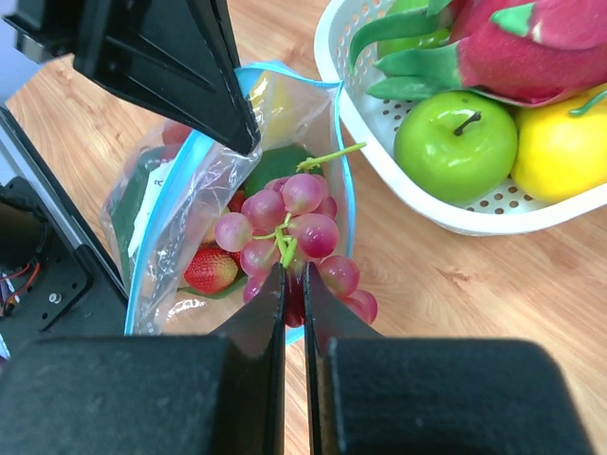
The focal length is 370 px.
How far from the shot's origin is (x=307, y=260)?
0.468ft

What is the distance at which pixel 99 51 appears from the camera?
0.154m

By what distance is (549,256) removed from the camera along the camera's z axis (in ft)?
0.862

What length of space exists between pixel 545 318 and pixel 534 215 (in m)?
0.101

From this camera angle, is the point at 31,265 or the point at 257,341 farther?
the point at 31,265

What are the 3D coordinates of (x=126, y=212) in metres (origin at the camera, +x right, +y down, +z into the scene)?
(-0.130, -0.010, 0.276)

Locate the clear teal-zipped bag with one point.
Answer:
[184, 204]

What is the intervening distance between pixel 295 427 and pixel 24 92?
1.867 feet

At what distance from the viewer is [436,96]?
25.2 centimetres

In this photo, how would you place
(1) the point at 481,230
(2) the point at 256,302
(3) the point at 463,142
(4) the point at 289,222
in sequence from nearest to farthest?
(2) the point at 256,302 → (4) the point at 289,222 → (1) the point at 481,230 → (3) the point at 463,142

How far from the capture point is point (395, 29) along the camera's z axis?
0.250 metres

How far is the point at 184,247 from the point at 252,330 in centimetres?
14.8

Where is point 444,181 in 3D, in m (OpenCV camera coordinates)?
(0.094, -0.029, 0.237)

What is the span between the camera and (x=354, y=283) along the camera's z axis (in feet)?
0.489

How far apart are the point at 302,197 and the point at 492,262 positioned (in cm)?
18.9

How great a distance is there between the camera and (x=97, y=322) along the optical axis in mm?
345

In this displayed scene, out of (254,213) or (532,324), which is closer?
(254,213)

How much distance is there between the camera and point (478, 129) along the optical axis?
0.232m
